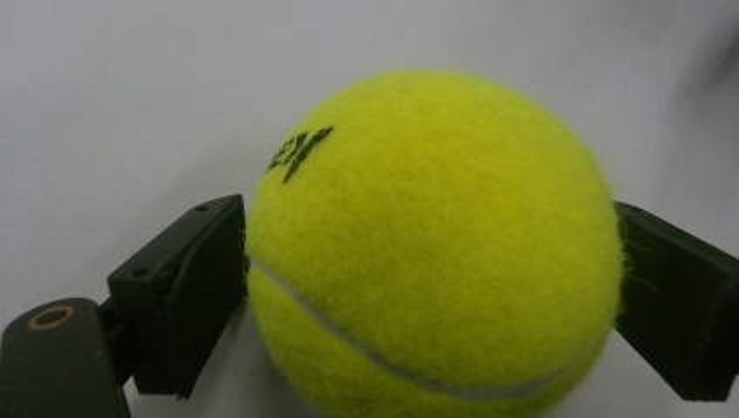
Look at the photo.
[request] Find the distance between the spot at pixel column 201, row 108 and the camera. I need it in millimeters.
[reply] 112 millimeters
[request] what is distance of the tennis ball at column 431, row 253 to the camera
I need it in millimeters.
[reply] 42 millimeters
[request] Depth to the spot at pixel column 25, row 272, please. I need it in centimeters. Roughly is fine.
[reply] 9 centimeters
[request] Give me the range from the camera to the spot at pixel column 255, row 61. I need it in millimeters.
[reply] 120 millimeters
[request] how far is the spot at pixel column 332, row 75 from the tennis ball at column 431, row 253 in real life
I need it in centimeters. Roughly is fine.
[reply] 10 centimeters
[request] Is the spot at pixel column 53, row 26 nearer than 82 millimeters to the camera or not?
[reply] no
